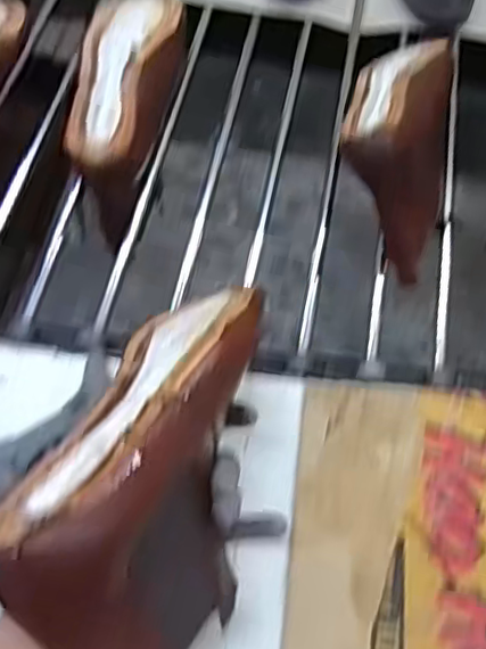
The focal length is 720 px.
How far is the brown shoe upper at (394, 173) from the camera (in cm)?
68.0
